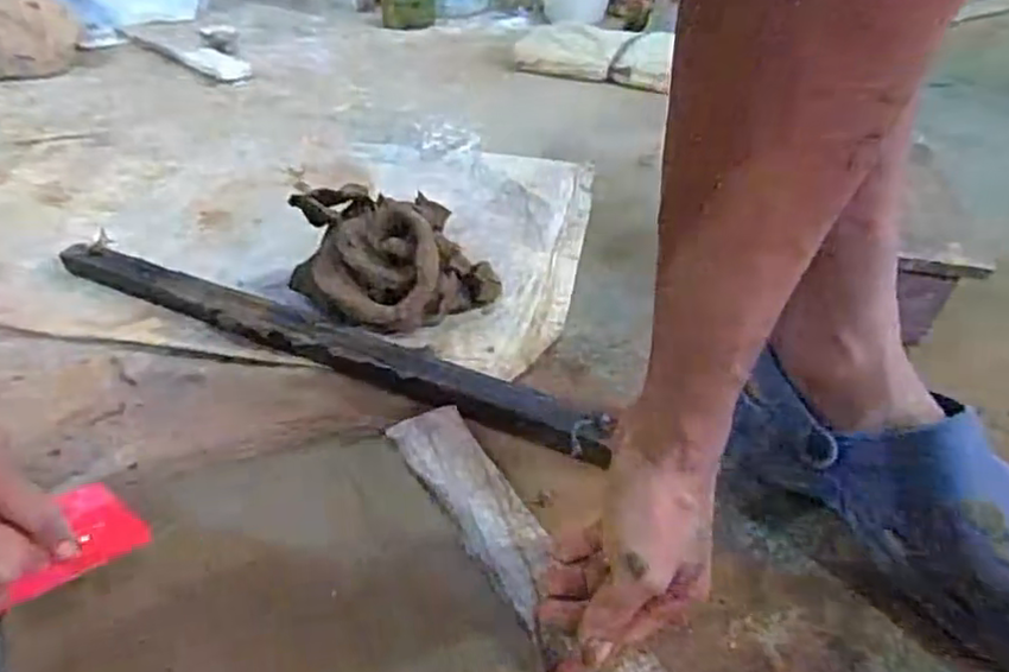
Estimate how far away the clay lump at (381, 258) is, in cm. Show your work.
Endpoints: (289, 282), (500, 282)
Actual span: about 18.6 cm
Span in the image = 500 - 289 = 211 px
Focal length: about 750 px
Depth = focal length * actual span / span in the image = 750 * 18.6 / 211 = 66.1 cm
